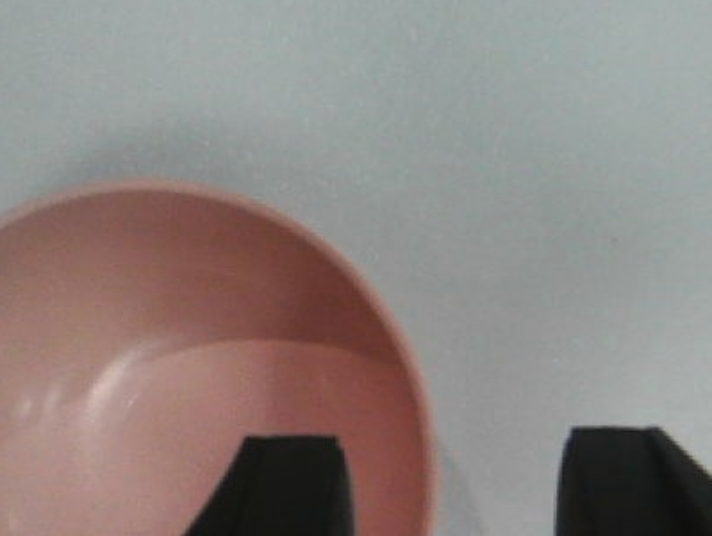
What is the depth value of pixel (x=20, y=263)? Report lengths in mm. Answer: Looking through the camera, pixel (x=20, y=263) is about 215 mm away.
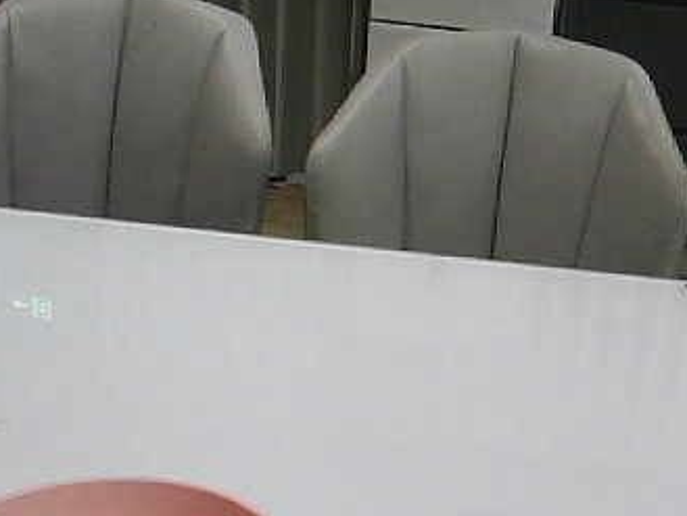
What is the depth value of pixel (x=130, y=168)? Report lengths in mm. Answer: Looking through the camera, pixel (x=130, y=168) is about 1421 mm away.
